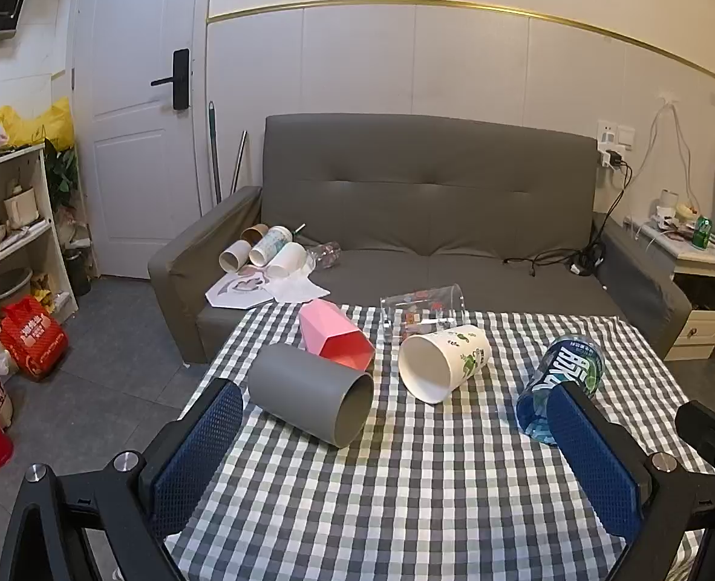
What's farther from the viewpoint: the point at (218, 52) or the point at (181, 329)? Answer: The point at (218, 52).
At what distance from the camera does the point at (668, 241) appear? Answer in centimetres. Answer: 92.9 centimetres.
Out of the point at (264, 359) and the point at (283, 231), which is closer in? Answer: The point at (264, 359).
Determine whether the point at (607, 226) or the point at (120, 201) is closer to the camera. Answer: The point at (607, 226).
The point at (668, 241) is how far from the point at (264, 359)? Answer in centimetres. Answer: 129.9 centimetres.
Estimate how far the point at (120, 201) lies from the point at (607, 226) in the physical scene. Answer in centimetres. Answer: 209.6 centimetres.
